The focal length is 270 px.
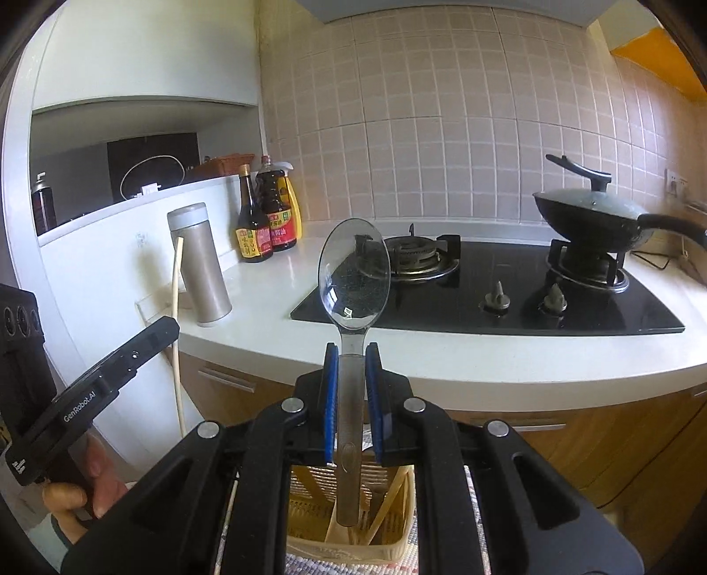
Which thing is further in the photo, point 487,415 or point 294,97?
point 294,97

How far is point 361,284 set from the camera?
137mm

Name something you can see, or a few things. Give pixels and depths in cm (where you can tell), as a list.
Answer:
- black gas hob (486,305): 37.3 cm
- lidded wok (592,212)
- clear plastic spoon (355,274)
- steel thermos (199,265): 38.5 cm
- white counter (442,354): 30.3 cm

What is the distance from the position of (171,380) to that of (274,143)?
2.623 feet

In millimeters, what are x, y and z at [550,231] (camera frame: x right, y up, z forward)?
(590, 169, 642)

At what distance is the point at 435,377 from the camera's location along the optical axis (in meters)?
0.273

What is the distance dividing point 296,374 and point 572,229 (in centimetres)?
53.6

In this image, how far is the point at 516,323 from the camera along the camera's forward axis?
32.6 cm

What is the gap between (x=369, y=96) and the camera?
26.29 inches

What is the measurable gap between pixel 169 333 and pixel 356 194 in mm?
753

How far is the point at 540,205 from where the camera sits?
44.2 centimetres

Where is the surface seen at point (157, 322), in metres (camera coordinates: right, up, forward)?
(-0.133, -0.024, 0.150)

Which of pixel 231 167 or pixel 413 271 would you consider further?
pixel 231 167

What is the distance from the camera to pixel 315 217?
895 millimetres

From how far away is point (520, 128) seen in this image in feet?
1.861

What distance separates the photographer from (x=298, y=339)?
1.204 feet

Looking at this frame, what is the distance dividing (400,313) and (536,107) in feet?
2.397

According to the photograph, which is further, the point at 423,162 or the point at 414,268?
the point at 423,162
